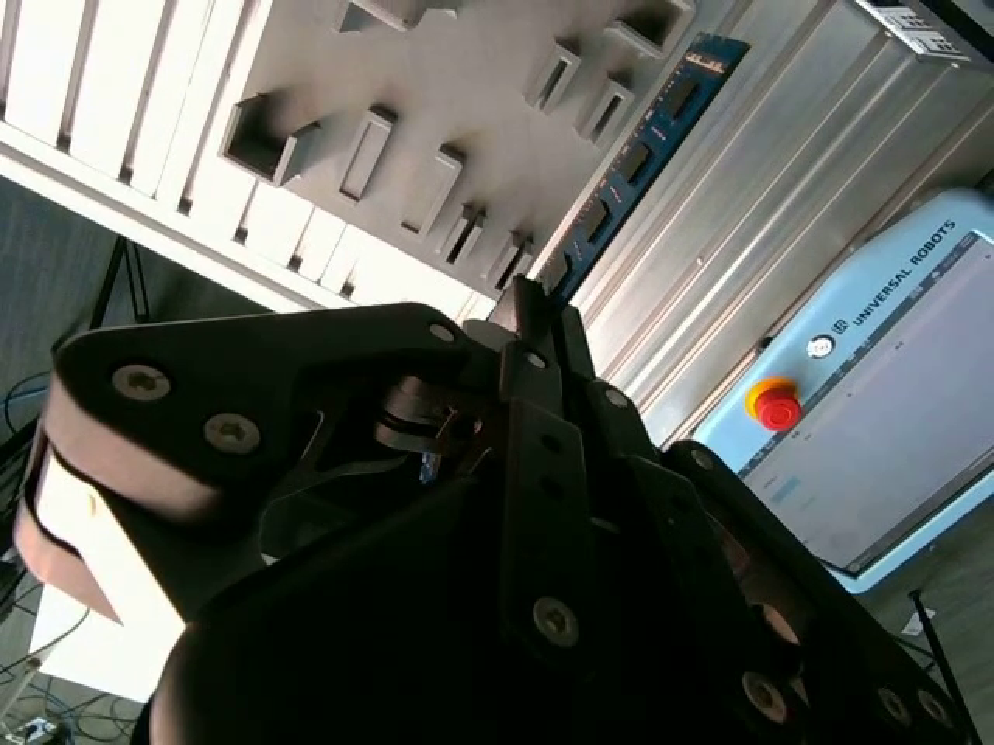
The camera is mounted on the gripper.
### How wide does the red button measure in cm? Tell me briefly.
The physical width of the red button comes out to 2.8 cm.

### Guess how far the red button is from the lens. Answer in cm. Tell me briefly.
The distance from the camera to the red button is 41.1 cm.

